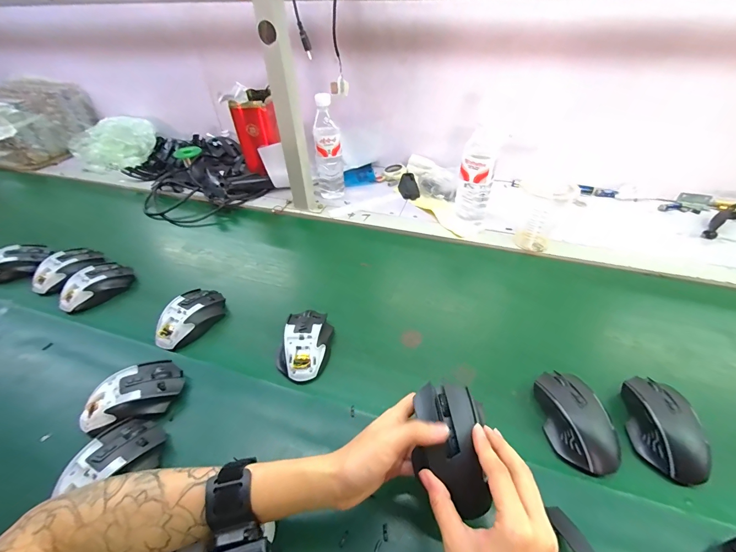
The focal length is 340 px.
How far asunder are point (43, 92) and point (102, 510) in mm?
1335

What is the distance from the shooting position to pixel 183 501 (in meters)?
0.28

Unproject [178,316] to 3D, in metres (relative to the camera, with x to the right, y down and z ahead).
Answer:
(-0.294, 0.063, 0.526)

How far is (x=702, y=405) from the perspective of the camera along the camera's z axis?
1.422ft

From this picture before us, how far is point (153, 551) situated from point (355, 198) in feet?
2.34

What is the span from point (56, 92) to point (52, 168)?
25.6cm

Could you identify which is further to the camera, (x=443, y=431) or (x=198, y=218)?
(x=198, y=218)

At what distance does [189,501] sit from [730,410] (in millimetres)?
621

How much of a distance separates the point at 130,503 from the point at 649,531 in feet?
1.55

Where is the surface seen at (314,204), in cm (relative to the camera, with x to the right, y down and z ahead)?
(-12.6, -16.8, 79.7)

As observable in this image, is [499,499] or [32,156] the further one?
[32,156]

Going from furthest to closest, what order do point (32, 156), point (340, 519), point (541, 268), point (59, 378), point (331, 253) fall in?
point (32, 156)
point (331, 253)
point (541, 268)
point (59, 378)
point (340, 519)

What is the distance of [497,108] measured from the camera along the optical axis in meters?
0.79

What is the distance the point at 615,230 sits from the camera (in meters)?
0.71

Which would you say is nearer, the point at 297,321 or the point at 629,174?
the point at 297,321

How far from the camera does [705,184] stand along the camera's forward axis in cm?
75.3

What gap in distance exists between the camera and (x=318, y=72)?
84.7 centimetres

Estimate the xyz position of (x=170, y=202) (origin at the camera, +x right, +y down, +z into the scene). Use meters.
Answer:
(-0.483, -0.180, 0.833)

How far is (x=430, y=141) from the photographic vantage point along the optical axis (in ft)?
2.87

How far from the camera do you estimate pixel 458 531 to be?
25.9cm

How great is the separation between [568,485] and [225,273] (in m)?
0.60

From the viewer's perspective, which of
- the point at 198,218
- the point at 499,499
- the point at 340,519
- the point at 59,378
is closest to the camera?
the point at 499,499

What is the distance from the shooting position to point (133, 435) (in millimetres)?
384
